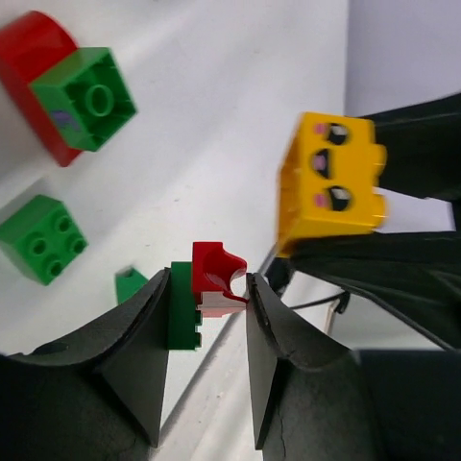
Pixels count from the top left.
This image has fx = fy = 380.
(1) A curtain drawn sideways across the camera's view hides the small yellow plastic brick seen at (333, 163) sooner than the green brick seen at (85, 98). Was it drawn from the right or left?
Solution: Right.
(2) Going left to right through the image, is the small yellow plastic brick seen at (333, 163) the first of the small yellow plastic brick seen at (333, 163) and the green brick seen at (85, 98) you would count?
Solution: No.
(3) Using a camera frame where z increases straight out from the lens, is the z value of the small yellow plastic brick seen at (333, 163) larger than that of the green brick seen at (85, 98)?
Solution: No.
